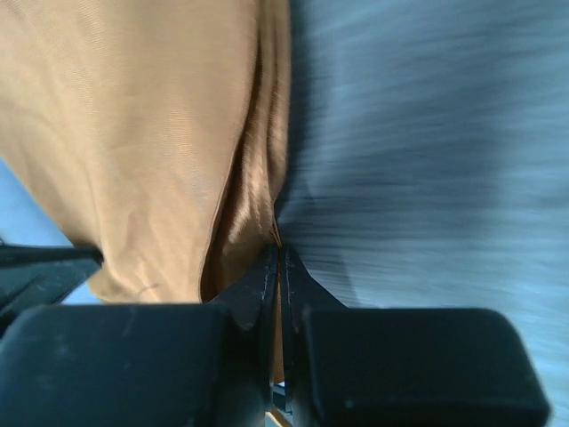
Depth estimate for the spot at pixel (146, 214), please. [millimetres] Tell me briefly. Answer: About 192 millimetres from the camera.
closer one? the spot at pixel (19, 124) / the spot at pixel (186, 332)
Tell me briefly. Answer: The spot at pixel (186, 332), I think.
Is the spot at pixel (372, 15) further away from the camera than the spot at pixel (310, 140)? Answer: no
